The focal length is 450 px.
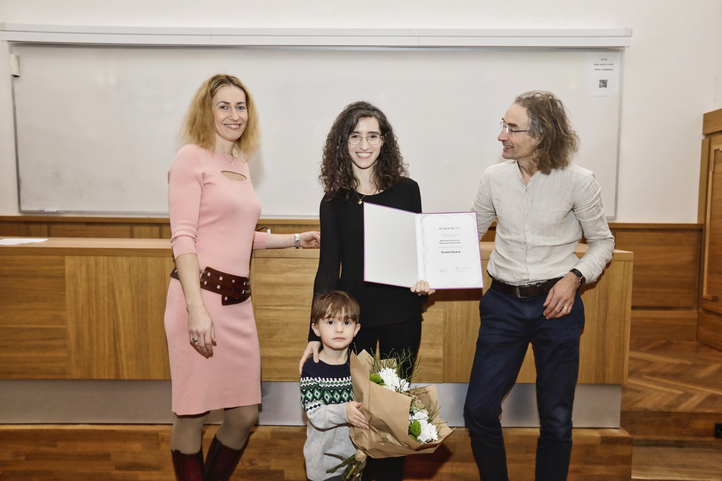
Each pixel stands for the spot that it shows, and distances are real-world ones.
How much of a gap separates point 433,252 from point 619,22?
3297 millimetres

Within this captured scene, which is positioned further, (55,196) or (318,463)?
(55,196)

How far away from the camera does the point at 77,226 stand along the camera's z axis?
381cm

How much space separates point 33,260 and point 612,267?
2.83m

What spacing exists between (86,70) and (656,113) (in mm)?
4771

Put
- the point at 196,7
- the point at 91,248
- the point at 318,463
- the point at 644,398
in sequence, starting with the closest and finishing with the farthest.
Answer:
the point at 318,463 → the point at 91,248 → the point at 644,398 → the point at 196,7

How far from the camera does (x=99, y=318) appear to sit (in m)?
2.23

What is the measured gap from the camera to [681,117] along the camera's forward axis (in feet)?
12.5

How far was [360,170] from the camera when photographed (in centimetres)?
175

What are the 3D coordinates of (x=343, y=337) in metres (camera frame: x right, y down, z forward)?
(-0.06, 0.33, 1.51)

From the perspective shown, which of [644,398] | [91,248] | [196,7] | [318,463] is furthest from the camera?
[196,7]

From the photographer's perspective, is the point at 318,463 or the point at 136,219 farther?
the point at 136,219

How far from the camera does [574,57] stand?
370cm

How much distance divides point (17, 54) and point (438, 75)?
11.4ft

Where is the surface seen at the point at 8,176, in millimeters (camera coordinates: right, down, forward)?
(-2990, -542, 3807)

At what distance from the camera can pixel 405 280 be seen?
5.50 ft

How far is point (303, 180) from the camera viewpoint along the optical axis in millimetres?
3842

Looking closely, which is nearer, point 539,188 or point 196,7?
point 539,188

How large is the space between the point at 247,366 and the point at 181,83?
2.85 meters

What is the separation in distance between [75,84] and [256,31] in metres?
1.56

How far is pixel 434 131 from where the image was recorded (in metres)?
3.80

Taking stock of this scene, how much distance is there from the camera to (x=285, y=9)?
3.69 metres

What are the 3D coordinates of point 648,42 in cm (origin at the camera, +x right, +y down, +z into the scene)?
(240, -165, 375)
